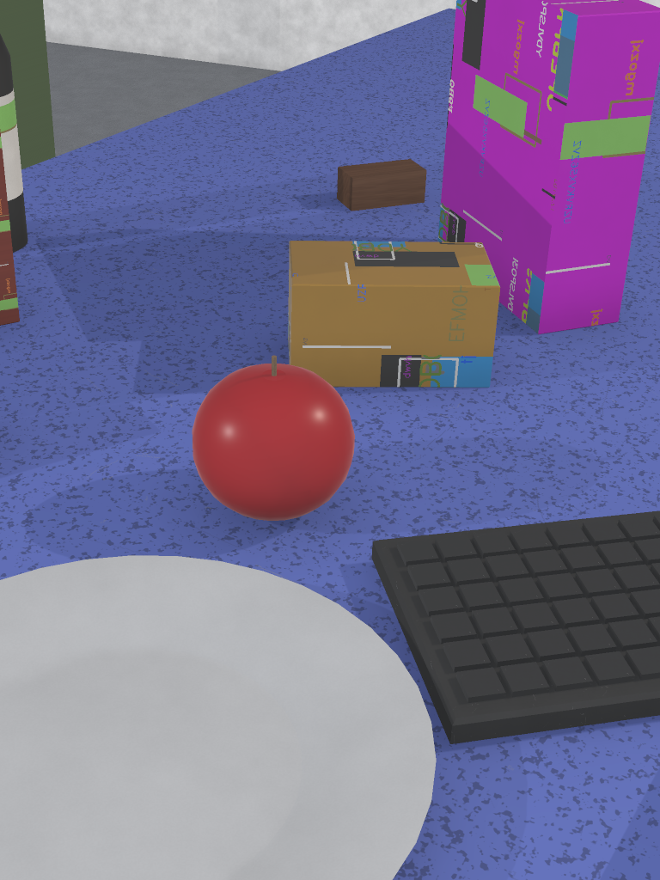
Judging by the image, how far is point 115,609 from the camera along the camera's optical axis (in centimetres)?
57.1

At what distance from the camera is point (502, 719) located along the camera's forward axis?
51.6 centimetres

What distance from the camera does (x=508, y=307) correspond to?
886 mm

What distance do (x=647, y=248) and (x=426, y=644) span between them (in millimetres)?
542

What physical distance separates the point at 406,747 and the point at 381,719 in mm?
19

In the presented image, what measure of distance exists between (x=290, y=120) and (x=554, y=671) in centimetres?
84.1

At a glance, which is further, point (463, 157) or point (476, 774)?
point (463, 157)

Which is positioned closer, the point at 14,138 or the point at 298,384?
the point at 298,384

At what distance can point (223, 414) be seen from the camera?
618 mm

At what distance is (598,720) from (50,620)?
240mm

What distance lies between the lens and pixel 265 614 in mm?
568

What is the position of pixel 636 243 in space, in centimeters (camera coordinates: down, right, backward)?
(-15.4, 24.0, -100.2)

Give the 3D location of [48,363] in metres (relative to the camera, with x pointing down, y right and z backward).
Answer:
(-0.047, -0.175, -0.796)

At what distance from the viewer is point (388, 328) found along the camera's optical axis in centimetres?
76.2

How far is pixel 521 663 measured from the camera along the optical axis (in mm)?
538

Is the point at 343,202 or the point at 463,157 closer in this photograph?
the point at 463,157

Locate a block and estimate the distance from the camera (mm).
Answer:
[381,185], 1043 mm

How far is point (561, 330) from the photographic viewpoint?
859 millimetres
